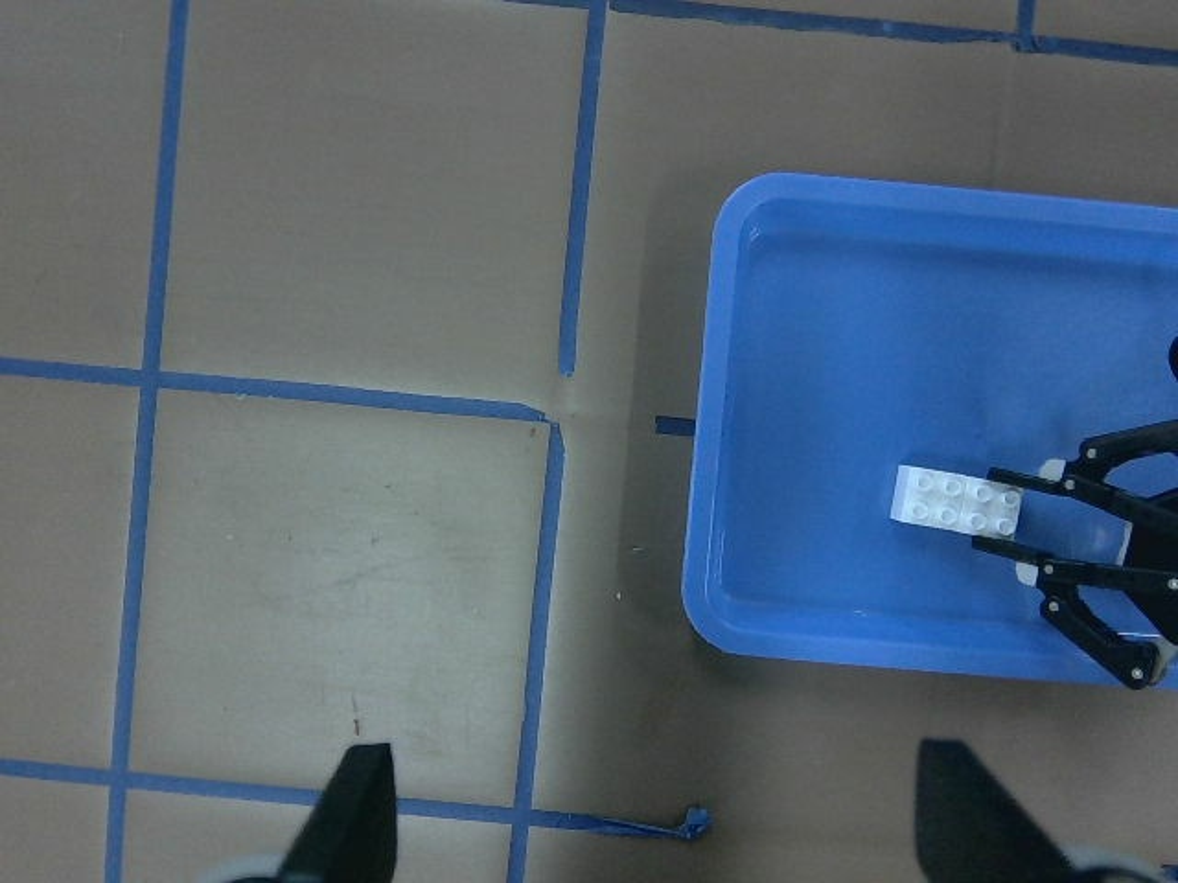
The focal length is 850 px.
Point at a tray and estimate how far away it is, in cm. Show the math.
Position in the image: (947, 330)
Endpoints: (914, 667), (957, 189)
Apparent size = √((957 - 914)² + (667 - 189)²) = 480 px
Real size ≈ 26.4 cm
Depth = focal length × real size / apparent size = 850 × 26.4 / 480 = 46.8 cm
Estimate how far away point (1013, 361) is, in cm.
49.6
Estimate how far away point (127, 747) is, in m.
0.512
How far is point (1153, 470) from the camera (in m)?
0.496
